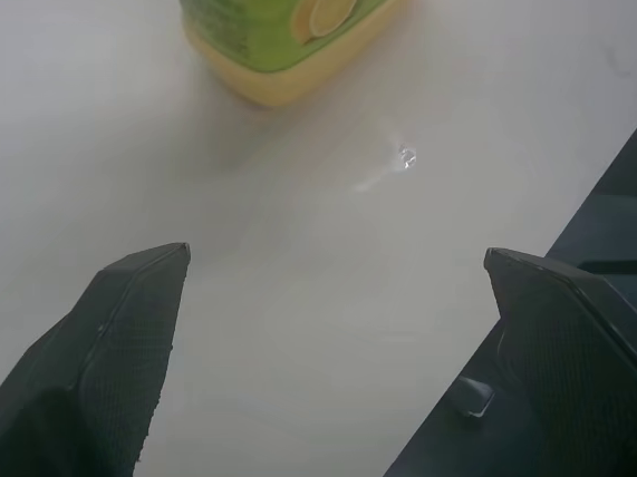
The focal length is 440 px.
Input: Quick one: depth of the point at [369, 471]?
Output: 19.4cm
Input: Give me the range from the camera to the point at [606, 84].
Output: 26.1cm
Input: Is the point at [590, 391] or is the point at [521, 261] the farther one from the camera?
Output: The point at [521, 261]
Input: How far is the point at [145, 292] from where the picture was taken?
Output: 7.5cm
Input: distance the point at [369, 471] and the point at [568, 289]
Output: 15.5cm
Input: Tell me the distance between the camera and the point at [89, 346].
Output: 6.0cm
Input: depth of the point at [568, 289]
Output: 7.3cm
